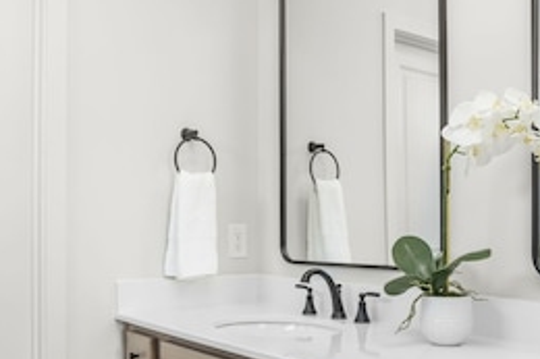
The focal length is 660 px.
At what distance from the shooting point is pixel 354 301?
77.2 inches

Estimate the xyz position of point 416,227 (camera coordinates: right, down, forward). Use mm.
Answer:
(399, 132, 1772)

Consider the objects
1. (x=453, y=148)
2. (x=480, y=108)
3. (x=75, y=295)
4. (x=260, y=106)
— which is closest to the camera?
(x=480, y=108)

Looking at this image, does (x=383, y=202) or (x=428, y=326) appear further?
(x=383, y=202)

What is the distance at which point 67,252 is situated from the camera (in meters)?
1.97

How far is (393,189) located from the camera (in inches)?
73.5

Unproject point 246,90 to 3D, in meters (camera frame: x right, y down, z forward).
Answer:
(-0.08, -0.32, 2.41)

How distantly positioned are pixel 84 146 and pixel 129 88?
9.7 inches

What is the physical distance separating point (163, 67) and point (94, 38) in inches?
9.3

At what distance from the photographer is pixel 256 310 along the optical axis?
218 cm

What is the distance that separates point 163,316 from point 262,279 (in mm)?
454

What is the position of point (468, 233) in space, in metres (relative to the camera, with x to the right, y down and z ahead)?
(0.50, 0.14, 1.65)

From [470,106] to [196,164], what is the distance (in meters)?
1.09

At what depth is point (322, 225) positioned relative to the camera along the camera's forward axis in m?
2.11

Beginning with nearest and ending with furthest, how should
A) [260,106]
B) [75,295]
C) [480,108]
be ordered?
1. [480,108]
2. [75,295]
3. [260,106]

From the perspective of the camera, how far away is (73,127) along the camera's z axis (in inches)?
79.5

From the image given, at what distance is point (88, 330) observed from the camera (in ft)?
6.57

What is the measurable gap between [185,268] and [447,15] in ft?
3.55

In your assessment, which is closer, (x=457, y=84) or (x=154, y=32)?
(x=457, y=84)

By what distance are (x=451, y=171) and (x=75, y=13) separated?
3.99ft

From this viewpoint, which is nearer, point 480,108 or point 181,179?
point 480,108

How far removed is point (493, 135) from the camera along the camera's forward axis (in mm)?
1391

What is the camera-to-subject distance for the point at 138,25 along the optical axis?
2.18 m
